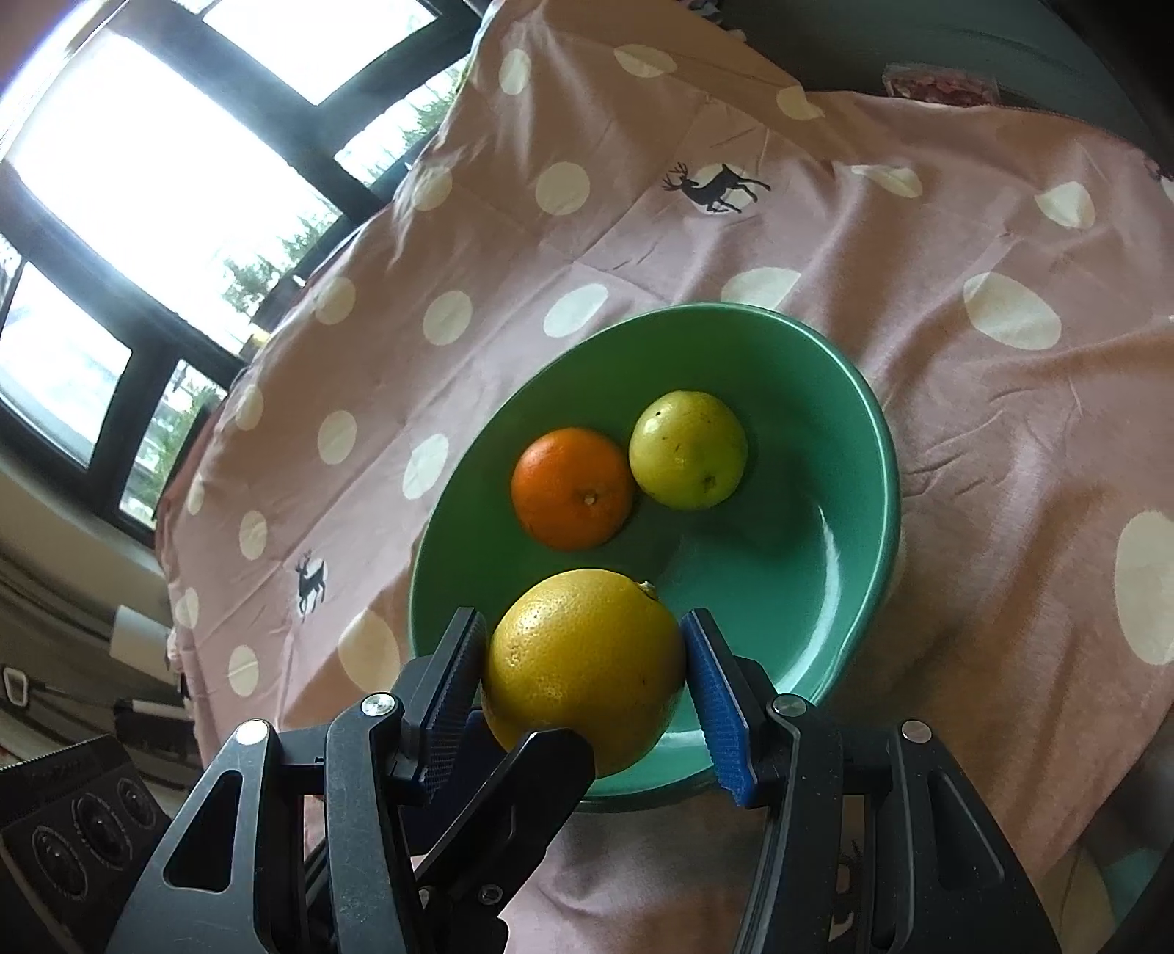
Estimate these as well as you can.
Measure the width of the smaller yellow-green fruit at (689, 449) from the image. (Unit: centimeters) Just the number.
5.2
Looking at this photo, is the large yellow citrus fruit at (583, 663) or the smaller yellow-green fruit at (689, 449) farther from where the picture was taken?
smaller yellow-green fruit
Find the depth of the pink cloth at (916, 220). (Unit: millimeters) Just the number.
217
